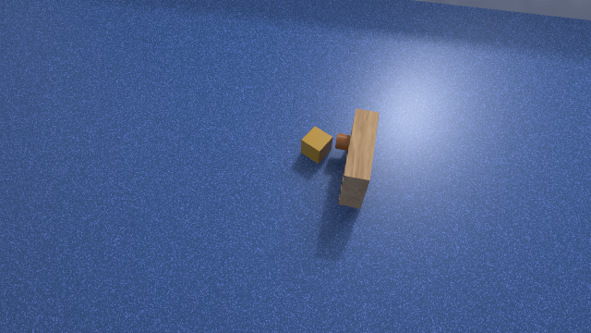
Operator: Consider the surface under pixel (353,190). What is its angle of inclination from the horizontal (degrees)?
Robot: 90
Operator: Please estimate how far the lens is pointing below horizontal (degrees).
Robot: 58
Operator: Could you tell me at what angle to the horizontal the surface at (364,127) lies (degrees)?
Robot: 0
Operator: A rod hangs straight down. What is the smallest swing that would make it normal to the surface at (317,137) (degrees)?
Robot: 0
